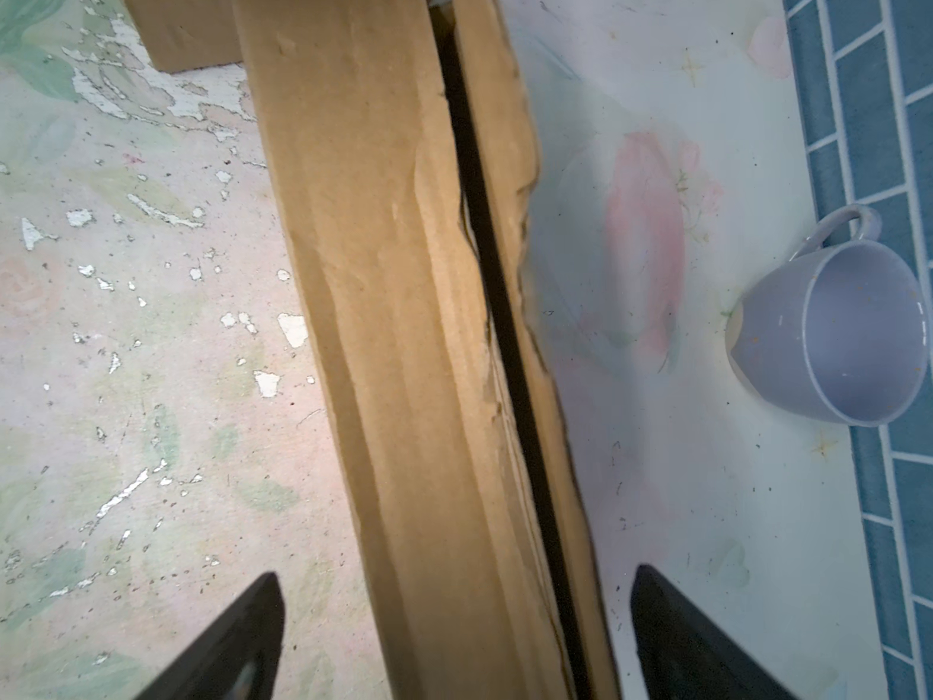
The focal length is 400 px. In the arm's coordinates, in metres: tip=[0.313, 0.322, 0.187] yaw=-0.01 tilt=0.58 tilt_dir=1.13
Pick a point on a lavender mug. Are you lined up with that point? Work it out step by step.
Lavender mug: pixel (838, 333)
Going straight down, the gripper lands at: (375, 458)
Gap right in the image ≈ 0.363 m
Gap up in the image ≈ 0.085 m
Image right, in the arm's axes = (cos(yaw), sin(yaw)) = (cos(-0.01), sin(-0.01)) = (1.000, -0.010)
Image up, in the arm's axes = (-sin(yaw), cos(yaw)) = (0.010, 1.000)
Move = gap right · image right + gap up · image up = 0.363 · (1.000, -0.010) + 0.085 · (0.010, 1.000) = (0.364, 0.081) m
Target = tip + move = (0.313, 0.322) + (0.364, 0.081) = (0.677, 0.403) m
Distance to move = √(0.364² + 0.081²) = 0.373 m
Lined up (within 0.02 m)? 0.373 ≥ 0.02, so no
